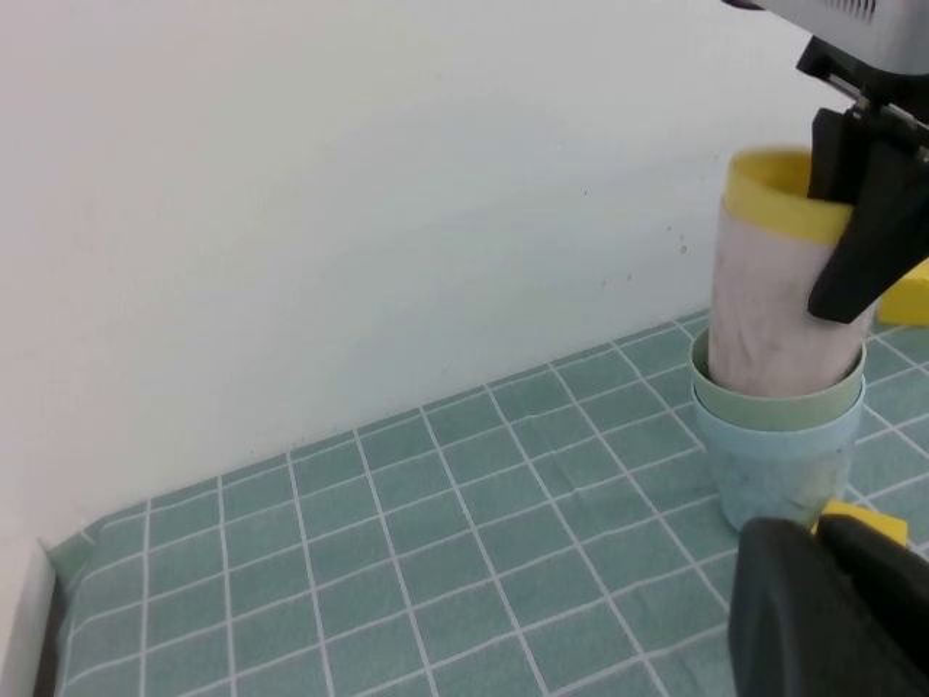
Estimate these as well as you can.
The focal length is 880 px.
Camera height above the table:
35.0 cm.
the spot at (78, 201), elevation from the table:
21.0 cm.
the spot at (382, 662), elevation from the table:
0.0 cm.
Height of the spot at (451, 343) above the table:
4.1 cm.
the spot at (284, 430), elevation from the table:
1.6 cm.
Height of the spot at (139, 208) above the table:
19.6 cm.
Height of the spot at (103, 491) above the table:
1.7 cm.
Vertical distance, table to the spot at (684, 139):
13.4 cm.
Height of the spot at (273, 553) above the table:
0.0 cm.
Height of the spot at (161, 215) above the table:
18.8 cm.
